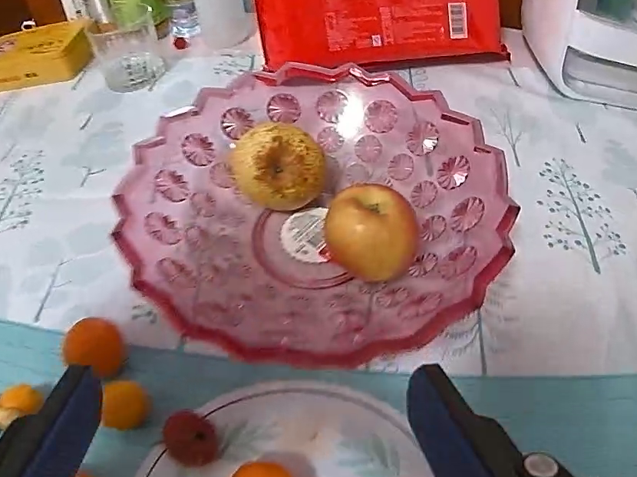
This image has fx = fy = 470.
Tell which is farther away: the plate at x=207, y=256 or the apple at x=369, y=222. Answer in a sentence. Seen from the camera, of the plate at x=207, y=256 and the apple at x=369, y=222 the further one is the plate.
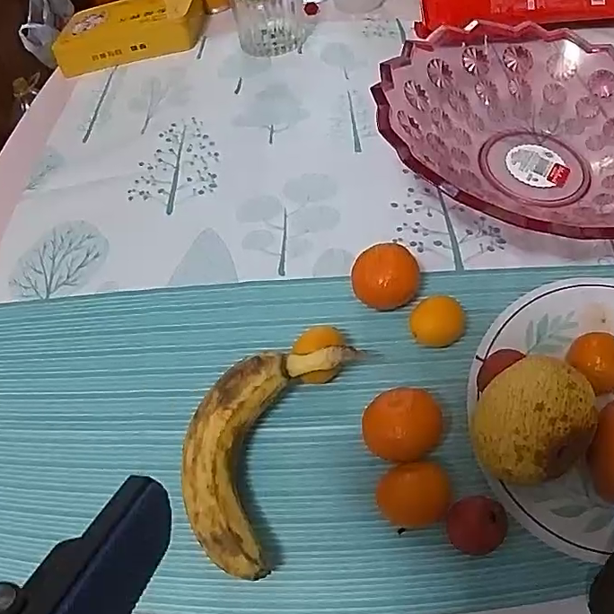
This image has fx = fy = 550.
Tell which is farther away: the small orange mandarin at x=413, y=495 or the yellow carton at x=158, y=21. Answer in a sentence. Seen from the camera, of the small orange mandarin at x=413, y=495 and the yellow carton at x=158, y=21 the further one is the yellow carton.
